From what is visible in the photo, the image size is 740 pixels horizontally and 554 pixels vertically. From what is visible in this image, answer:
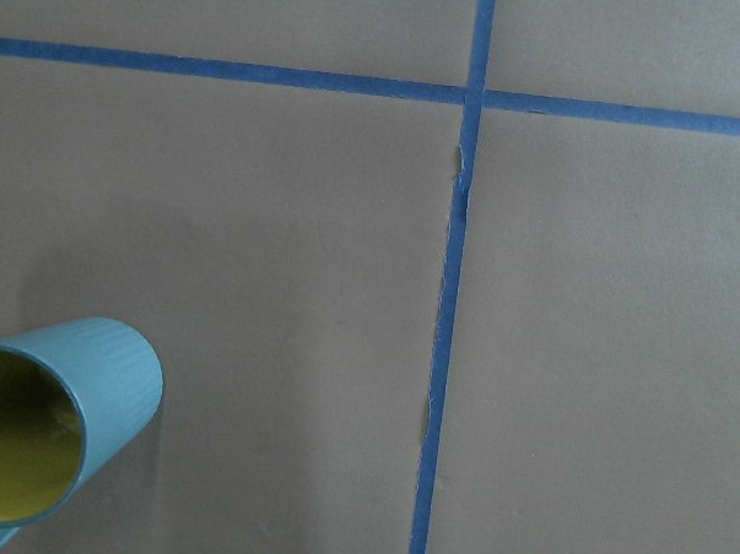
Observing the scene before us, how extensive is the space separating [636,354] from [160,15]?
339mm

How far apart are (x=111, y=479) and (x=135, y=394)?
0.270ft

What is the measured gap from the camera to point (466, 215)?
33.0 cm

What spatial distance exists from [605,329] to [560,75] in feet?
0.49

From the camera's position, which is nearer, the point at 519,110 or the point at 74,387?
the point at 74,387

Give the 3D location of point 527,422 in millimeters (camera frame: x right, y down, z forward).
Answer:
(93, 87, 338)

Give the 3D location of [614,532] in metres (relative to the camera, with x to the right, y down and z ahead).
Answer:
(0.148, 0.155, 0.342)

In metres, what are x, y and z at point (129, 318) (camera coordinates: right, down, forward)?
(-0.143, 0.024, 0.337)

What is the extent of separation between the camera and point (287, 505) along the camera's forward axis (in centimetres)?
34.3

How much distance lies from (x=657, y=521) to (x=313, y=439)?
21.3cm

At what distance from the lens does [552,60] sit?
1.062 ft

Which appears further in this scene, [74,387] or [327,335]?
[327,335]

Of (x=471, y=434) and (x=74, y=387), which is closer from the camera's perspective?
(x=74, y=387)

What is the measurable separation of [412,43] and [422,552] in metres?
0.30

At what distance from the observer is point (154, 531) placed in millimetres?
345

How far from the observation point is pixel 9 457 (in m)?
0.29

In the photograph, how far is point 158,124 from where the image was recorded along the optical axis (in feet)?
1.08

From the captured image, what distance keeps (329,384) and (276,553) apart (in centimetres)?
11.0

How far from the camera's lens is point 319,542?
0.34 metres

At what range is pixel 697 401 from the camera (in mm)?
336

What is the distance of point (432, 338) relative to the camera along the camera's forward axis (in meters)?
0.34
